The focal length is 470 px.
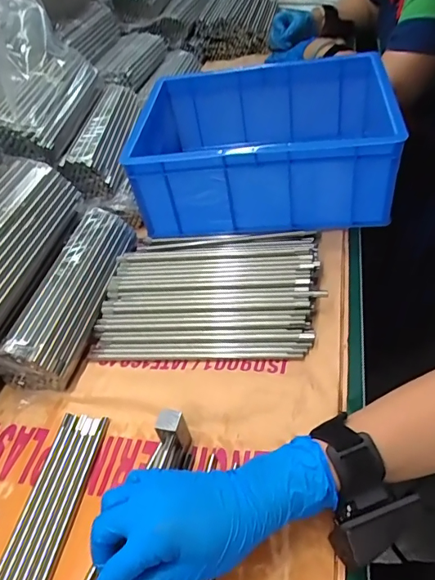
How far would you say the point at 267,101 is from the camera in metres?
0.736

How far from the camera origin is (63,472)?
0.422m

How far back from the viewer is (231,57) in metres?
1.204

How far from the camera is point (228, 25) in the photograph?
1.150 meters

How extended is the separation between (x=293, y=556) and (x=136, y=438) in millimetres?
176

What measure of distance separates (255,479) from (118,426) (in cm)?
17.3

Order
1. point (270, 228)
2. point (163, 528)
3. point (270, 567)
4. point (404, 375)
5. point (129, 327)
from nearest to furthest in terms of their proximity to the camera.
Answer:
point (163, 528), point (270, 567), point (129, 327), point (270, 228), point (404, 375)

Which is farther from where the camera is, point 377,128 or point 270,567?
point 377,128

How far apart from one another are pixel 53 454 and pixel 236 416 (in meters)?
0.176

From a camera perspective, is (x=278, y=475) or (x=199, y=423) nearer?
(x=278, y=475)

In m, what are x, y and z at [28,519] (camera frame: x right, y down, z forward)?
(-0.163, 0.197, 0.400)

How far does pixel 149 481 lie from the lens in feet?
1.135

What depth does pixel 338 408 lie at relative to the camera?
42.6 cm

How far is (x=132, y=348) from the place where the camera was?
518 mm

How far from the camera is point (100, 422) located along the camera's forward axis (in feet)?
1.488

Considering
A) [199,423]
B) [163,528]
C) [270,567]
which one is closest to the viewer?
[163,528]

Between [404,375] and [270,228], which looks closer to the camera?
[270,228]

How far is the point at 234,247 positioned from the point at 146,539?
0.362 metres

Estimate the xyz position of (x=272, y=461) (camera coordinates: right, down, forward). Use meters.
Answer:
(0.041, 0.127, 0.342)

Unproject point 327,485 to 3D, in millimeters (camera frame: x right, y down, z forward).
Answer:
(76, 135, 322)

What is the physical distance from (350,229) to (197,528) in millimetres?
427

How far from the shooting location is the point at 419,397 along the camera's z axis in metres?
0.357

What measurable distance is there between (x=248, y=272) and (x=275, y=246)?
5.6cm
